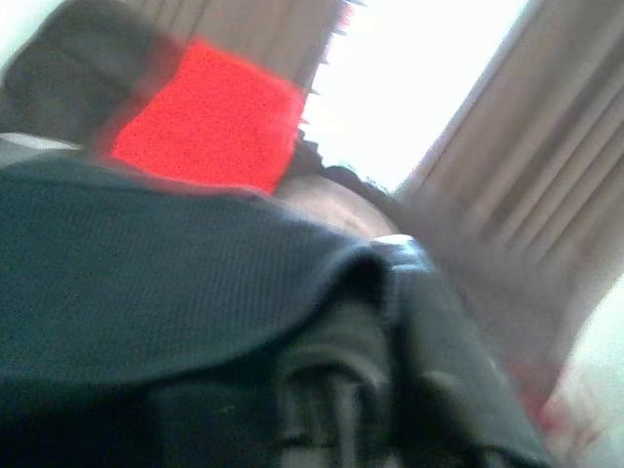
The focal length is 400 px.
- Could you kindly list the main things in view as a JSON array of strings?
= ["dark ribbed fabric", "bright red patch", "window", "curtains"]
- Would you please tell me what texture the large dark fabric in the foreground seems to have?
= Fine, ribbed lines
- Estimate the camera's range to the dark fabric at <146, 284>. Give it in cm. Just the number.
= 7.2
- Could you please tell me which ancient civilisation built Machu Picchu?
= Machu Picchu was built by the Inca civilisation in the fifteenth century, so it is not strictly ancient.
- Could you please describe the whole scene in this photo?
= The photo is a blurry, tilted indoor view with dark fabric filling much of the foreground. Behind it is a bright red patch, and further back a very bright window stands between brownish-grey curtains.
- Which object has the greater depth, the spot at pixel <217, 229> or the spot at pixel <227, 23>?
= spot at pixel <227, 23>
